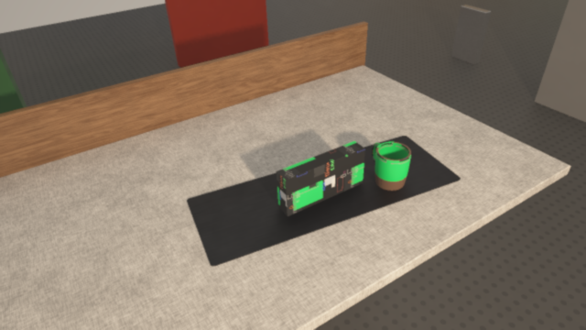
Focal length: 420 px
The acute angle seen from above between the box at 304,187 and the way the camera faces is 60 deg.
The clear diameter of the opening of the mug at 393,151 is 7 centimetres.
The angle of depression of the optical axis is 36 deg.
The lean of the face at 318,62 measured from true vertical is 0 deg.
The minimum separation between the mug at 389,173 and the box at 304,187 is 3 centimetres.
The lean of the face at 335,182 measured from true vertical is 0 deg.
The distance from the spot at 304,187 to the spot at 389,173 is 19 centimetres.
